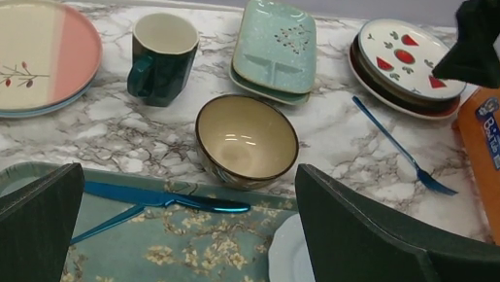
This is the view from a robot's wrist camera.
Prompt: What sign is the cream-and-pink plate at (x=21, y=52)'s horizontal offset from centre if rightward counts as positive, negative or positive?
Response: negative

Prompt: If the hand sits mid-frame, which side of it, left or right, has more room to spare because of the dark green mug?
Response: right

